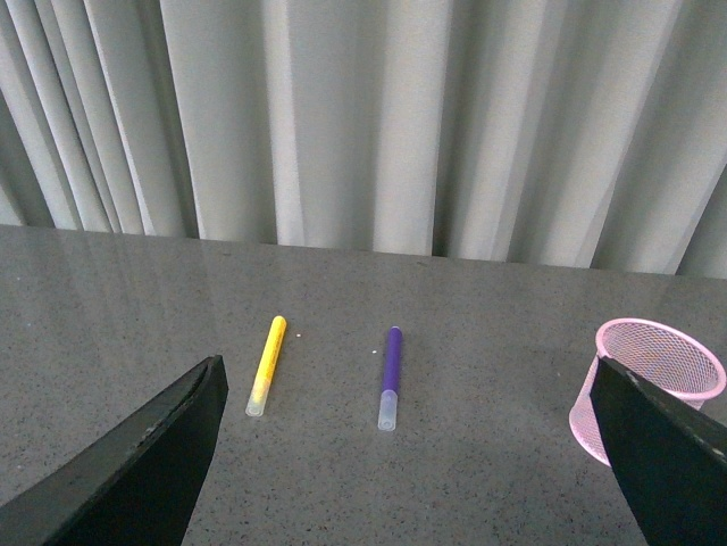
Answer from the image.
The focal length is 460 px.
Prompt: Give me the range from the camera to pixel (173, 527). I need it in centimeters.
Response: 8.0 centimeters

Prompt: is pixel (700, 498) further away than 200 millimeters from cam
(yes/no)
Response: no

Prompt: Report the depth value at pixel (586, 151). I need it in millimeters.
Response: 596 millimeters

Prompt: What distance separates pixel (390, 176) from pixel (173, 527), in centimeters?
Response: 57.6 centimeters

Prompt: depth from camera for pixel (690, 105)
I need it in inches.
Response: 22.0 inches

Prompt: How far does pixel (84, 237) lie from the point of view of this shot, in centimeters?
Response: 68.9 centimeters

